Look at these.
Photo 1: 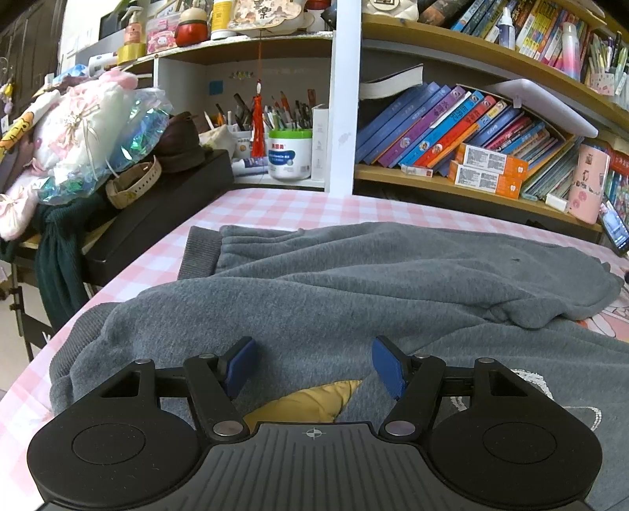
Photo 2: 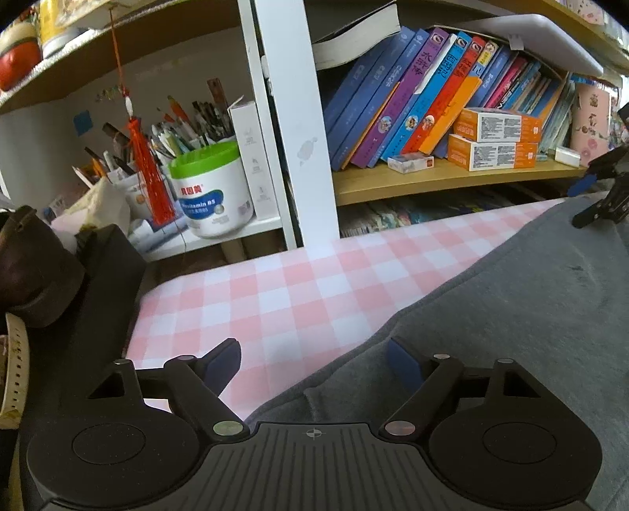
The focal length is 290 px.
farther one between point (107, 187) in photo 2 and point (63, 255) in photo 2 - point (107, 187) in photo 2
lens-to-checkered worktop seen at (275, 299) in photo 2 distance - 24.8 cm
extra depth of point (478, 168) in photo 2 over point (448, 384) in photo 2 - 25.1 cm
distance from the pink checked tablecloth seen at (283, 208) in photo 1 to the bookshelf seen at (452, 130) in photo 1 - 37.3 cm
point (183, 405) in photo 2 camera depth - 6.8 cm
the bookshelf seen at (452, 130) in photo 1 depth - 48.6 cm
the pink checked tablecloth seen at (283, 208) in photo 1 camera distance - 42.4 cm
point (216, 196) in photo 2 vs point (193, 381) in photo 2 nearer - point (193, 381) in photo 2
